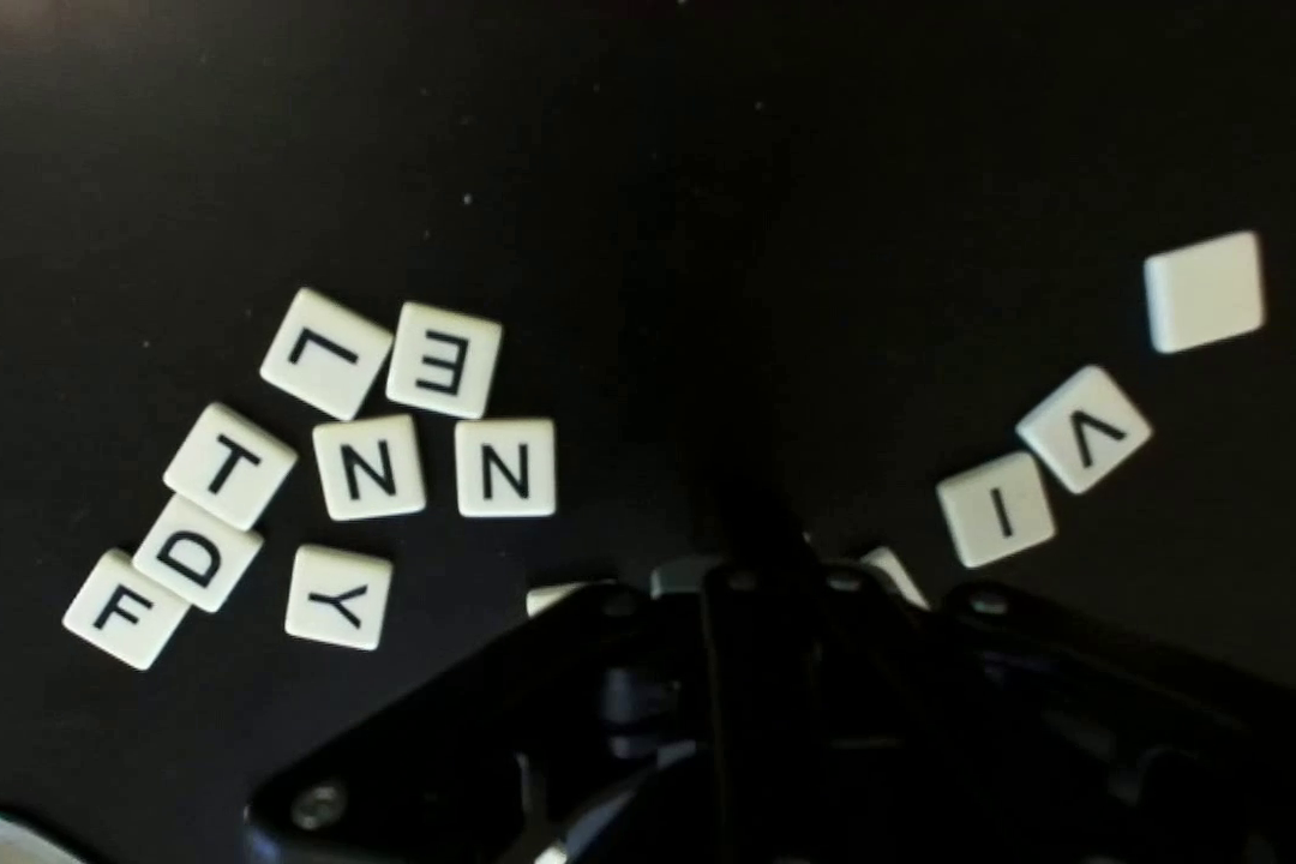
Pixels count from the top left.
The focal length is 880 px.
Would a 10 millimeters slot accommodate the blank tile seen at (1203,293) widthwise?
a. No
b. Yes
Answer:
a.
